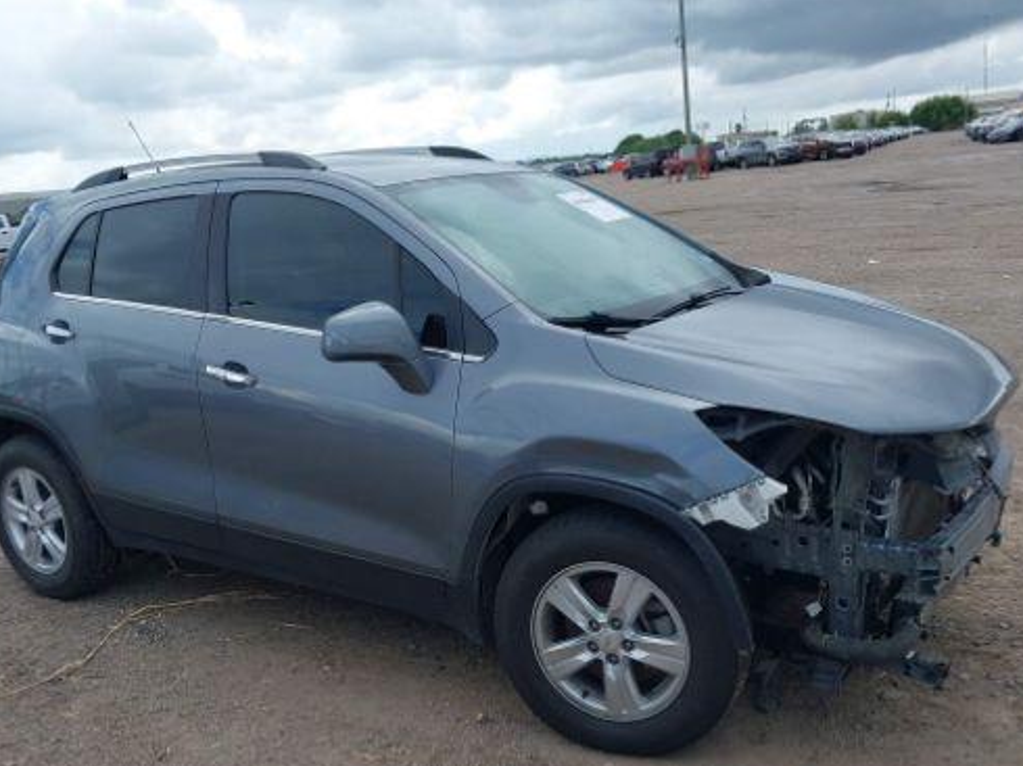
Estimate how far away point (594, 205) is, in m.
4.895
